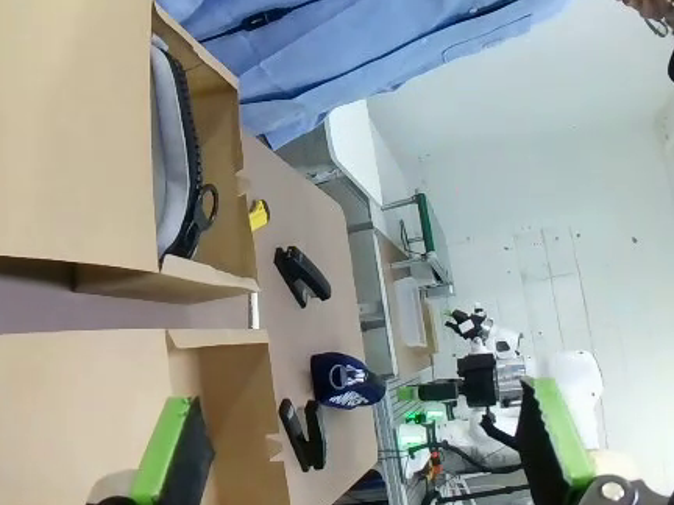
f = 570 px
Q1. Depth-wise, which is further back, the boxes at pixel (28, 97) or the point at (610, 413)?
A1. point at (610, 413)

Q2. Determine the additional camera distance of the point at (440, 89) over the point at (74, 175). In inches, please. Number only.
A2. 115.6

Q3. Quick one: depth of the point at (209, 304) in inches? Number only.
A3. 24.8

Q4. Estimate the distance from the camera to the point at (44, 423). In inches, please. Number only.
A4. 11.1

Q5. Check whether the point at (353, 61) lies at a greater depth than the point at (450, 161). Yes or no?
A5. no

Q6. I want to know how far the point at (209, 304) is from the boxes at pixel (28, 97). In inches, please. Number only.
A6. 14.2

